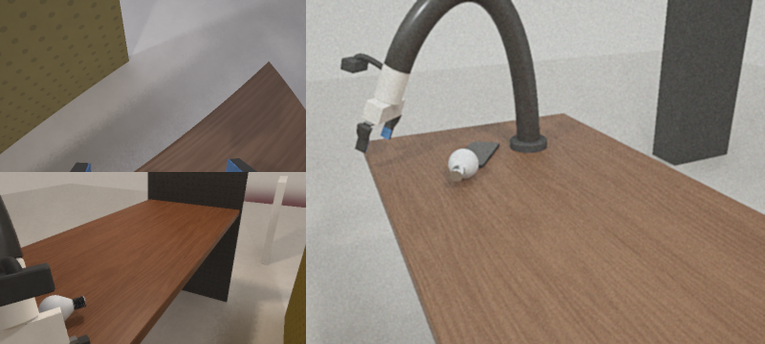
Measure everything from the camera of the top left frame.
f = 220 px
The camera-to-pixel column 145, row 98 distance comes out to 84.4 cm.
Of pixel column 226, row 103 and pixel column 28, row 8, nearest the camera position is pixel column 226, row 103.
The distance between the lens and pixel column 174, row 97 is 85.0 cm.
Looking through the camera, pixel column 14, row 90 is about 53.0 cm away.
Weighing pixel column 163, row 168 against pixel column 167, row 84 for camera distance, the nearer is pixel column 163, row 168.
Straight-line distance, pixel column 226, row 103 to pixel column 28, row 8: 38.8 cm.
